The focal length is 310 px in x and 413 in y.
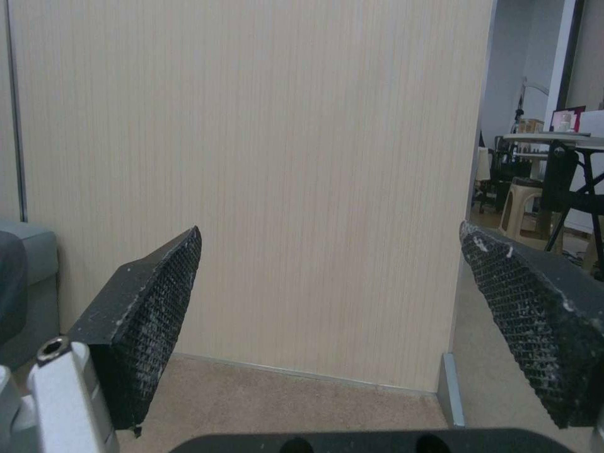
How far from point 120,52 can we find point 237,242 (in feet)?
1.582

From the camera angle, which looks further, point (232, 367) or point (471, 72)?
point (232, 367)

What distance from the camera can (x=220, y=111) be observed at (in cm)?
80.4

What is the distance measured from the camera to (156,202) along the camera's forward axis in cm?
86.2

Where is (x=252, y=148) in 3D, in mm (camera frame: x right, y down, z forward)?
(-131, -154, 811)

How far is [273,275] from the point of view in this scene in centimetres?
86.4

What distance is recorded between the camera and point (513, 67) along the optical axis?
4780 mm

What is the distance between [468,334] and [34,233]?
1520 mm

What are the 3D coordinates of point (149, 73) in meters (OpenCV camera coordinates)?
(-0.403, -0.302, 0.806)

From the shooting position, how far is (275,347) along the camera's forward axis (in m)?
0.904

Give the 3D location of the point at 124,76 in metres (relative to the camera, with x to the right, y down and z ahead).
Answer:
(-0.472, -0.299, 0.812)

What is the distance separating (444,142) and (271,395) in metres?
0.671

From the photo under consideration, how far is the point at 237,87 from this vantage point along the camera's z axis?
790 millimetres

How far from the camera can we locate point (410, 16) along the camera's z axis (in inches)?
28.35

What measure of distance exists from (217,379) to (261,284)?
0.775ft

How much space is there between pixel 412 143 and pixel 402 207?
12.5 cm

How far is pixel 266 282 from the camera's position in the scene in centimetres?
87.0

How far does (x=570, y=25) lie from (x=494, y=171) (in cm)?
159.7

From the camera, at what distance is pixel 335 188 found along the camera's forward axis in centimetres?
80.7
